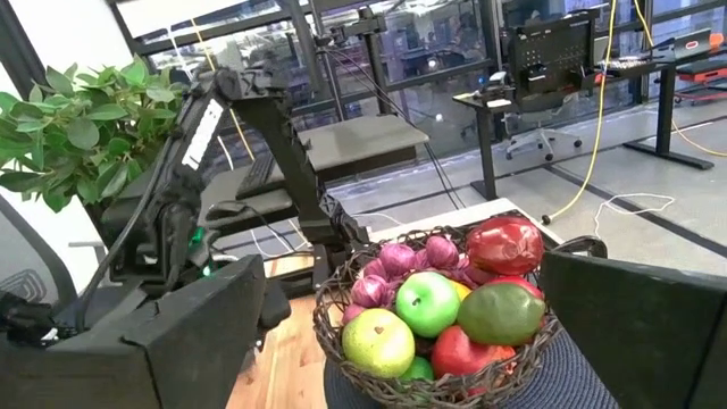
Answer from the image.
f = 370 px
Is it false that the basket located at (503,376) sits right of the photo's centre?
no

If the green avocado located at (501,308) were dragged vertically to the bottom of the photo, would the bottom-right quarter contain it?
yes

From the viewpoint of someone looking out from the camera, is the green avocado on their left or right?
right

